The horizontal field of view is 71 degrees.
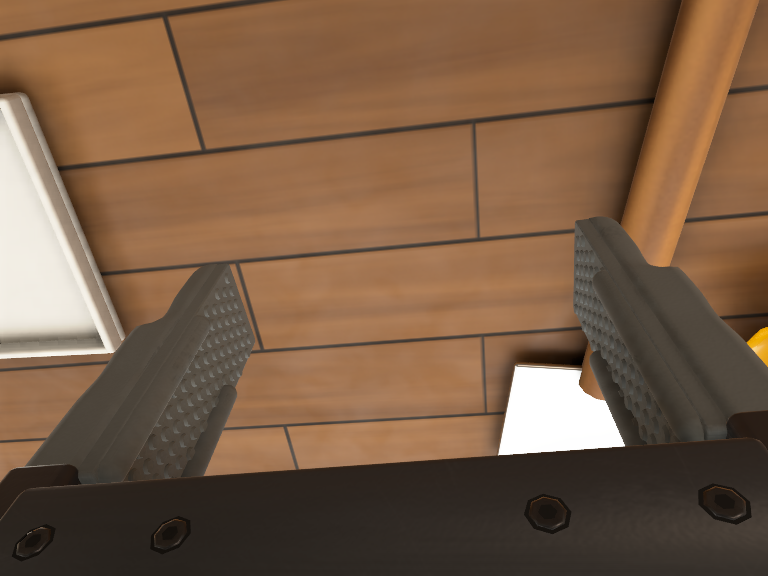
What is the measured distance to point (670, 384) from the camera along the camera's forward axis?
85 mm

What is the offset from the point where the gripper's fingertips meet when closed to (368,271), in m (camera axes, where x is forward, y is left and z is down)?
(0.135, 0.013, -0.008)

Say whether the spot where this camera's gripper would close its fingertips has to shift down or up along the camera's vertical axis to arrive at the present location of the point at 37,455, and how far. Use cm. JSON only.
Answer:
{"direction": "down", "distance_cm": 3.0}

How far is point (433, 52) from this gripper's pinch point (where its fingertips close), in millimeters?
130

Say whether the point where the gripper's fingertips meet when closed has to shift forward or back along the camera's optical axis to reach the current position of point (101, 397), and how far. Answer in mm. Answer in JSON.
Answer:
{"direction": "back", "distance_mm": 49}

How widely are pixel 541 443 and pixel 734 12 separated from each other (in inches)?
9.43

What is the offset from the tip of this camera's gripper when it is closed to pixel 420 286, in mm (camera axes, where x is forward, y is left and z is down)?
(138, -15, 0)

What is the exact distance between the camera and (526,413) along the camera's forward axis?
12.52 inches

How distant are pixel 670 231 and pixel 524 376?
11.0 cm

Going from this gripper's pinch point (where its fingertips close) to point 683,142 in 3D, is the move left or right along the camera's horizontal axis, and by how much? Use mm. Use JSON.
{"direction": "right", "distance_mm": 119}

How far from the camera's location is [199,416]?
124 millimetres

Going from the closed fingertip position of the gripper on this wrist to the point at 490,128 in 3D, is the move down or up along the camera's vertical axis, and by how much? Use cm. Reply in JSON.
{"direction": "up", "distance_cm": 7.3}

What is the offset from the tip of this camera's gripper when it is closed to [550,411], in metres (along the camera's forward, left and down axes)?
(0.163, -0.093, 0.074)

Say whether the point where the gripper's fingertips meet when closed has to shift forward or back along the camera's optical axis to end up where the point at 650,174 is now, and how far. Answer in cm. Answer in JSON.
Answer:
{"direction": "forward", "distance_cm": 8.0}

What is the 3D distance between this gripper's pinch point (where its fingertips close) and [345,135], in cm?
12.4

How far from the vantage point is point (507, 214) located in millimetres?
268

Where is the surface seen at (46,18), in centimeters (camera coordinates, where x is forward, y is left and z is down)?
(23.4, 14.7, -11.7)

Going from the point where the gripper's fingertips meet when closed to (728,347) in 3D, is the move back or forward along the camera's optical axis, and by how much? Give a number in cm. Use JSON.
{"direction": "back", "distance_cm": 6.5}

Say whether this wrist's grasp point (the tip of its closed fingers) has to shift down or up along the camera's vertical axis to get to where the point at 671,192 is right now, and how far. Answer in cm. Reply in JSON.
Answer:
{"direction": "up", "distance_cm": 4.0}

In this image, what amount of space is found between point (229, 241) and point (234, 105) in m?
0.071
